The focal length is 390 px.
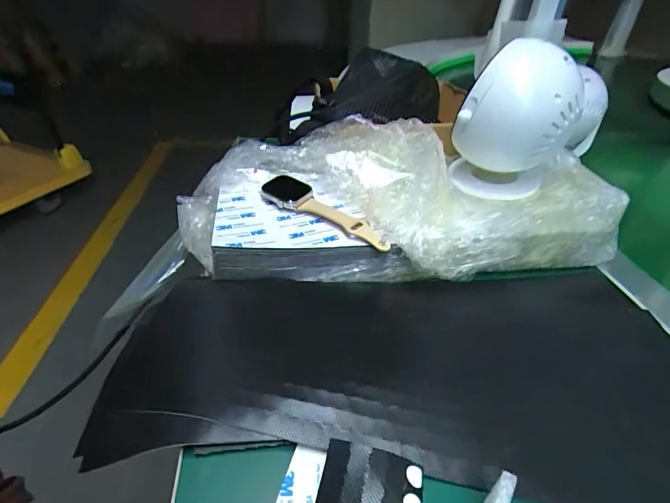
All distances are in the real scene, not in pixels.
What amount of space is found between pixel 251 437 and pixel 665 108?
1029 mm

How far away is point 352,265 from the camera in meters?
0.314

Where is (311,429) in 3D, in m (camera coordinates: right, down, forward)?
(-0.013, 0.098, 0.212)

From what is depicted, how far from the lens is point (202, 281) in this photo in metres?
0.321

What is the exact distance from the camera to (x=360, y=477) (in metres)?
0.186

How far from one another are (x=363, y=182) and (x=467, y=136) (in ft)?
0.320

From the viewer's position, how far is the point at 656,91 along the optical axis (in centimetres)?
85.3

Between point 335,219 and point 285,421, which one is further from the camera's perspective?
point 335,219

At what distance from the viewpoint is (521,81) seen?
30.0cm

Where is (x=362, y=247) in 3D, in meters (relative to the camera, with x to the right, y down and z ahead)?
(0.022, -0.003, 0.308)

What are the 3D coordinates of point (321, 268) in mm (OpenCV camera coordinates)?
(-11, 14, 315)

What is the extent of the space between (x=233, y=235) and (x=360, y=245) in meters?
0.101

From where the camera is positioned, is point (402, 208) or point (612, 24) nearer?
point (402, 208)

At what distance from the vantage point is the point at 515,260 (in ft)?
1.090

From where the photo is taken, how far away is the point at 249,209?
1.110 feet

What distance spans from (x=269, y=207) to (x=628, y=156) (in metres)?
0.919

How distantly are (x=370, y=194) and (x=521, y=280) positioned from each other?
0.497ft

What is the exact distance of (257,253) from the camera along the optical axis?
0.298 m

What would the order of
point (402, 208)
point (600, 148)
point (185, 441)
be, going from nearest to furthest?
1. point (185, 441)
2. point (402, 208)
3. point (600, 148)

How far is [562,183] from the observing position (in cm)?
35.8

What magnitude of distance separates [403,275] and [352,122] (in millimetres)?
161

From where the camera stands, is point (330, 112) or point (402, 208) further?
point (330, 112)

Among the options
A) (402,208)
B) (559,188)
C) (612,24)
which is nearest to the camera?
(402,208)
